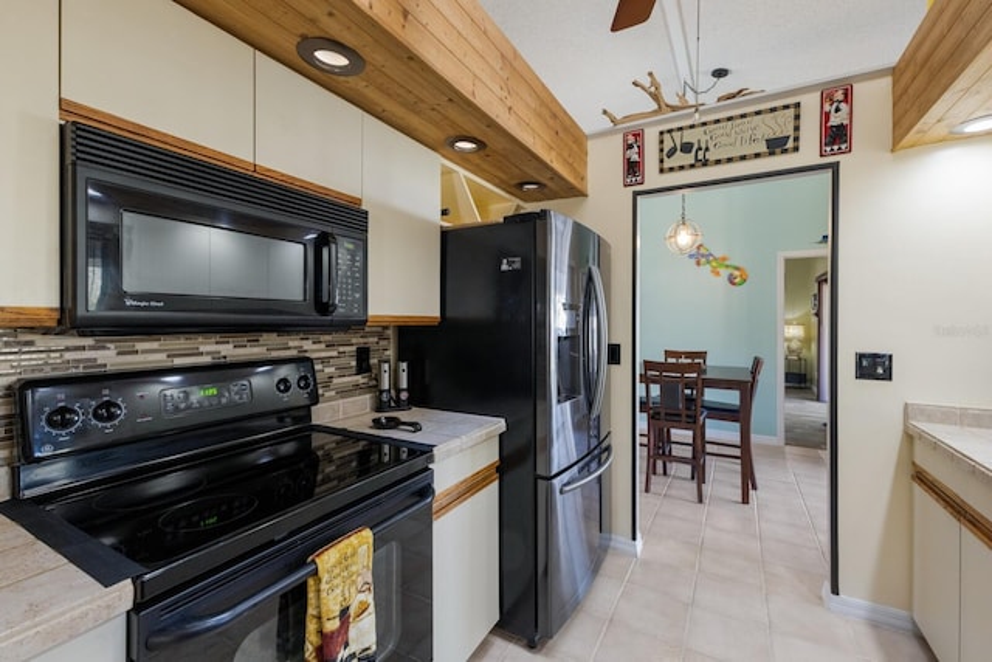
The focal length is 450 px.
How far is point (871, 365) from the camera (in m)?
1.97
